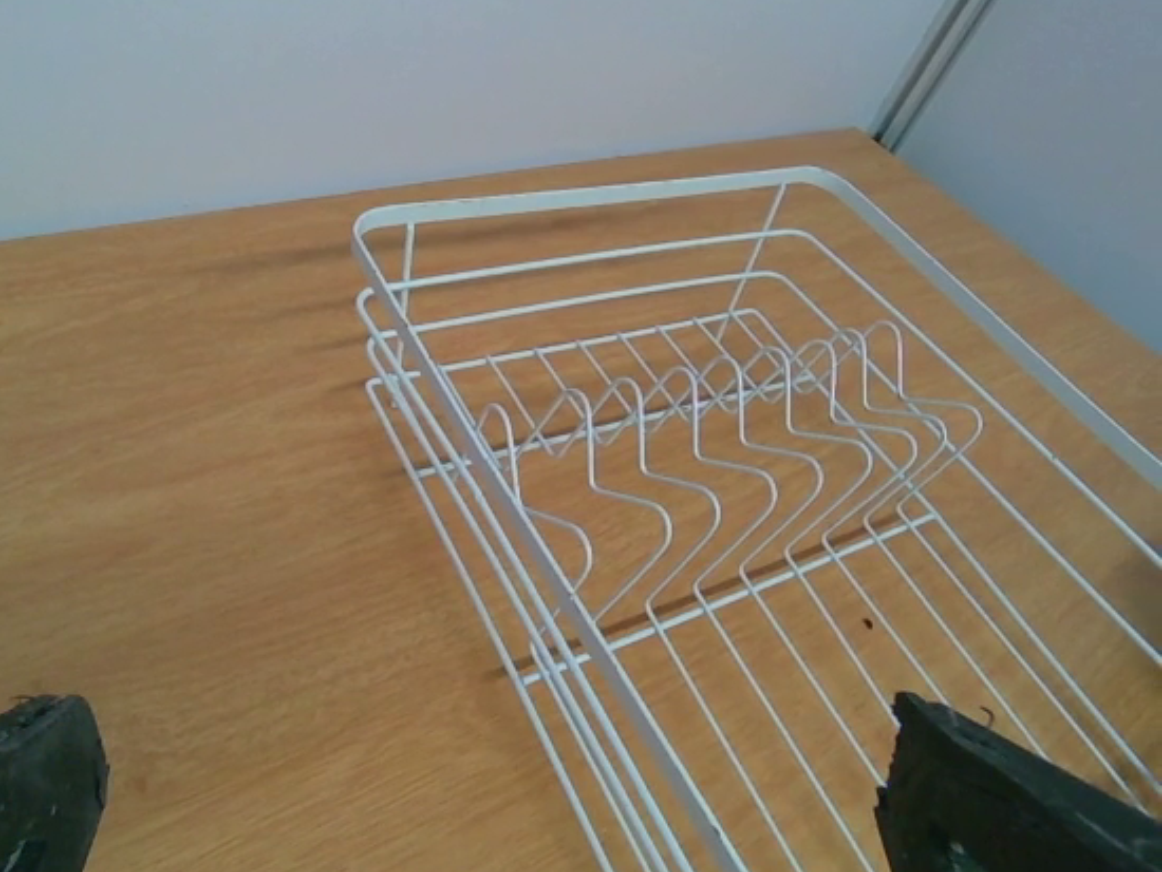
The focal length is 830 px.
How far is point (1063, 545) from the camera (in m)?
0.491
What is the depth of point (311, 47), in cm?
48.0
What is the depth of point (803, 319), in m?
0.583
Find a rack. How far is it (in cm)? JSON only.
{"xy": [736, 512], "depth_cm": 45.1}
